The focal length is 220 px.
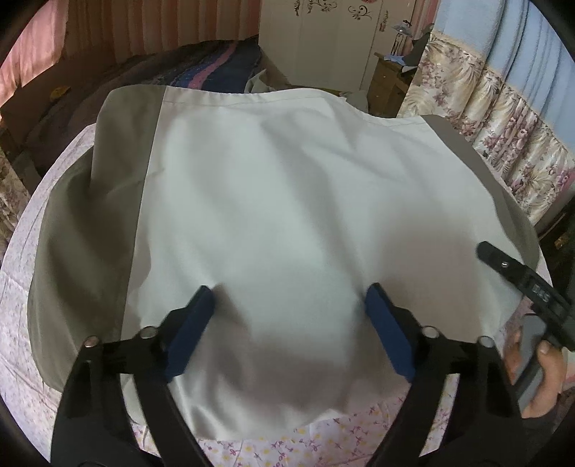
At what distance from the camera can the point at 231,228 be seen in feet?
0.498

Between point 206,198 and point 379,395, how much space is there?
18.0cm

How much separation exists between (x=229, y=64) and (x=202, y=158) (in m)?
1.453

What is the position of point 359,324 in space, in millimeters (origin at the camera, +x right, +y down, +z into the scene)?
(43, 56, 120)

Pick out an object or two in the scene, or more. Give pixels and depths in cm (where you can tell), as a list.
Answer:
- floral-sheeted bed (22, 287)
- white garment (288, 201): 15.9 cm

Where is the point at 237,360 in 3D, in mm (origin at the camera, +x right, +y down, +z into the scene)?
(-27, 72, 105)

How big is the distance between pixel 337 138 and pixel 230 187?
4.52 inches

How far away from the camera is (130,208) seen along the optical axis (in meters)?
0.145

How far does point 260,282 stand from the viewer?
13.2cm

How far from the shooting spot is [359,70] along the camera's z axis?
1.914 m

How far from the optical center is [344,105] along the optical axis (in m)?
0.246

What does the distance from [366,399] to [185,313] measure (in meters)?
0.109

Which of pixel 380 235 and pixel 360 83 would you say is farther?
pixel 360 83

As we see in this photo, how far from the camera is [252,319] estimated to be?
0.120 metres

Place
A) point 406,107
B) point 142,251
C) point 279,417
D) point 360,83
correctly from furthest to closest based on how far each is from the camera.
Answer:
point 360,83 → point 406,107 → point 142,251 → point 279,417

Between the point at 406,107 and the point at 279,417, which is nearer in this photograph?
the point at 279,417

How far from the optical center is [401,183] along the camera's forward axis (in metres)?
0.184

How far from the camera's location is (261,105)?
220 millimetres
